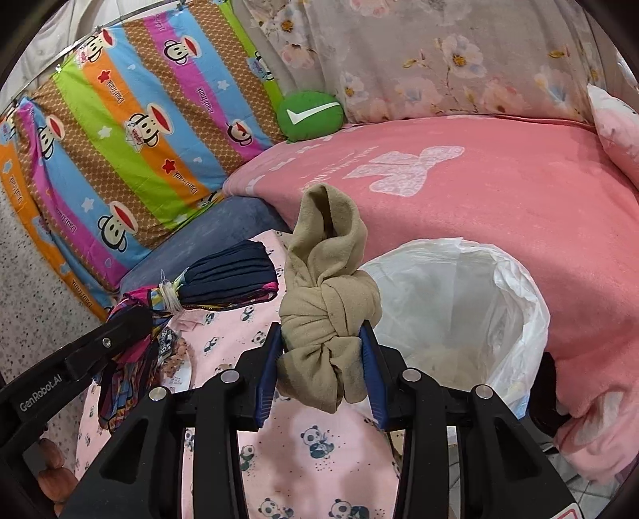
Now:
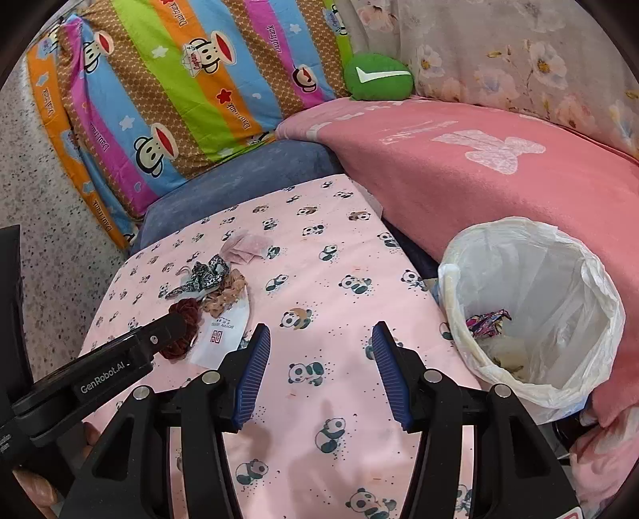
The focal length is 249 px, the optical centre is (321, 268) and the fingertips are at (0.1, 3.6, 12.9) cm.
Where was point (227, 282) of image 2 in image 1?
[175, 348]
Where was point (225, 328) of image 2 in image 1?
[176, 385]
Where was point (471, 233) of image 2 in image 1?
[368, 269]
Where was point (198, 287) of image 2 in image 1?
[158, 354]
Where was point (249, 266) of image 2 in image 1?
[193, 332]
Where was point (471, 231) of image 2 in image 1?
[367, 267]
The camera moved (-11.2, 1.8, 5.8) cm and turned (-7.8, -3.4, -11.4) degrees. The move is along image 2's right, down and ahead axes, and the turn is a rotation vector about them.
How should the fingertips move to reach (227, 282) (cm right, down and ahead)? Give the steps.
Same point in image 1: (175, 348)
Lens distortion: too large to triangulate
Estimated depth ≈ 31.2 cm
Right of the camera ≈ -12.4 cm
Down from the camera ≈ 1.8 cm
Offset = (right, down, depth) - fingertips = (-12.4, 1.8, 31.2) - (0.1, 3.6, 12.9) = (-12.5, -1.8, 18.3) cm
Between the fingers? no
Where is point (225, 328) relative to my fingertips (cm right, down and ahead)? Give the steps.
Same point in image 1: (176, 385)
Lens distortion: too large to triangulate
Estimated depth ≈ 26.8 cm
Right of the camera ≈ -11.2 cm
Down from the camera ≈ 7.0 cm
Offset = (right, down, depth) - fingertips = (-11.2, 7.0, 26.8) - (0.1, 3.6, 12.9) = (-11.3, 3.4, 13.9) cm
Between the fingers? no
